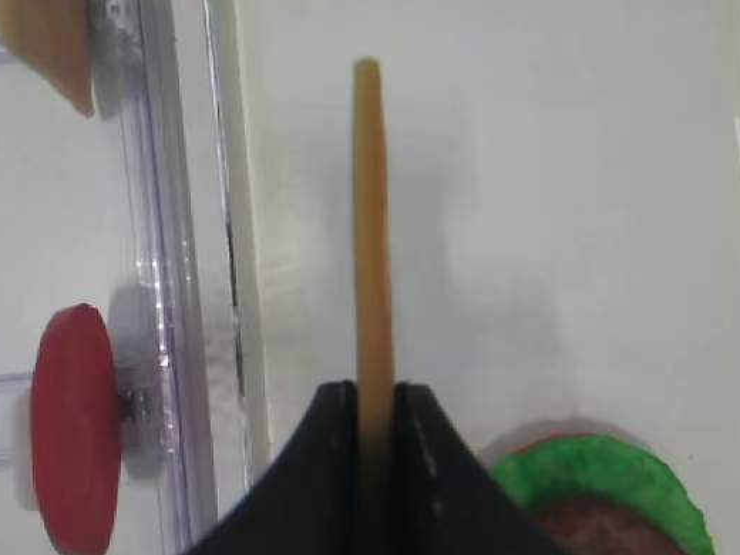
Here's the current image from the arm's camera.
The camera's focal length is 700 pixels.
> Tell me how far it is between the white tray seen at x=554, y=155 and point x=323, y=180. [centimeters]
I'd say 9.8 cm.
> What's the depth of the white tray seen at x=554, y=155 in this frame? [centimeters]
I'd estimate 29.4 cm.
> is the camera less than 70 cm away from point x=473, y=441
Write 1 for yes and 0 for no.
1
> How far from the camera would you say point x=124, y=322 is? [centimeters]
Around 27.1 cm.
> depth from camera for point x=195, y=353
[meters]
Roughly 0.271 m from the viewpoint.
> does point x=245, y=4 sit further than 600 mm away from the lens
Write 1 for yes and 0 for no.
0
